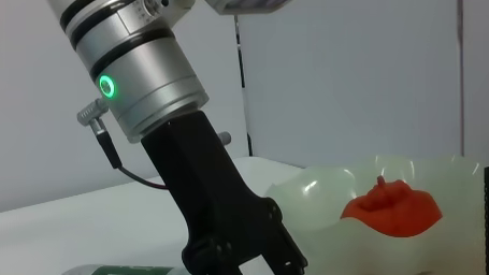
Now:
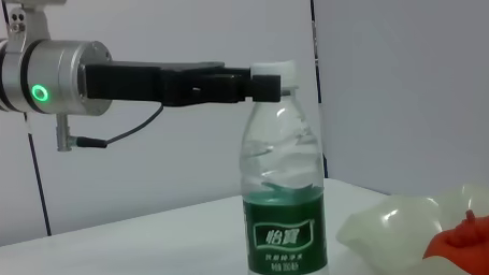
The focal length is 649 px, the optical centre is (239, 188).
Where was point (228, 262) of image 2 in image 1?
[154, 236]
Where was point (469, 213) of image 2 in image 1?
[379, 178]
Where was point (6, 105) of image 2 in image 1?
moved
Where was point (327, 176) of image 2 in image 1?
[251, 154]
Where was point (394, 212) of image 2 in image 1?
[314, 183]
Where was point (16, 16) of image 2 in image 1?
moved
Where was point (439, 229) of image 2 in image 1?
[353, 196]
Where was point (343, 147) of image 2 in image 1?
[266, 125]
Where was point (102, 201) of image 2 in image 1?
[24, 182]
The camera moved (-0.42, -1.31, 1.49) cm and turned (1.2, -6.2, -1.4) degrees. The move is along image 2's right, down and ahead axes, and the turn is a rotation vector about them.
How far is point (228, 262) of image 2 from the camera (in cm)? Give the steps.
In image 1: (154, 236)
Lens distortion: small
With the camera's turn undone = (154, 236) rotated by (-1.2, 6.2, 1.4) degrees = (223, 248)
Disparity in y = 248 - 262 = -14 px
Pixels from centre = 248 - 188 = 60 px
Depth = (focal length · move down - pixels from centre · move ahead) / disparity = (649 · (-1.31) - 60 · 1.49) / (-14) = (-850.19 - 89.4) / (-14) = -939.59 / (-14) = 67.1 cm
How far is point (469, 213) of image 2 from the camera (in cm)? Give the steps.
In image 1: (379, 178)
Lens distortion: small
With the camera's turn undone = (379, 178) rotated by (-1.2, 6.2, 1.4) degrees = (455, 196)
Disparity in y = 196 - 213 = -17 px
Pixels from centre = 196 - 188 = 8 px
Depth = (focal length · move down - pixels from centre · move ahead) / disparity = (649 · (-1.31) - 8 · 1.49) / (-17) = (-850.19 - 11.92) / (-17) = -862.11 / (-17) = 50.7 cm
